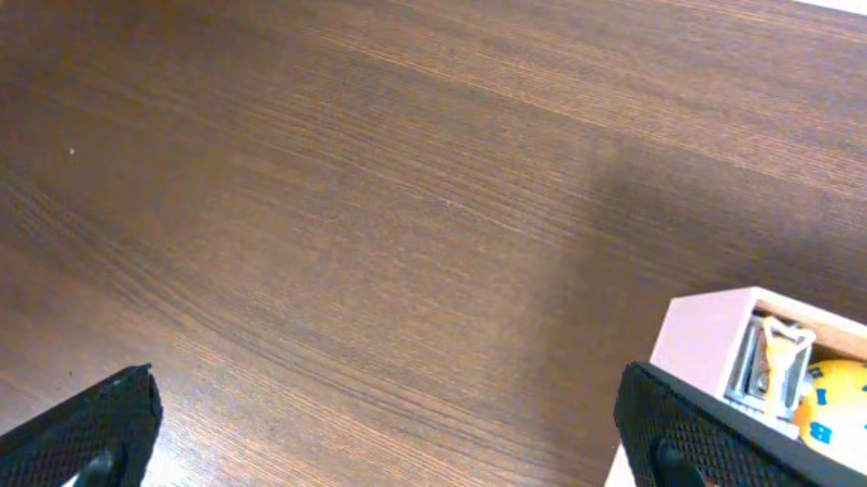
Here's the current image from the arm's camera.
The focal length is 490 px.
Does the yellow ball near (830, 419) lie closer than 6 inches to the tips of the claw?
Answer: No.
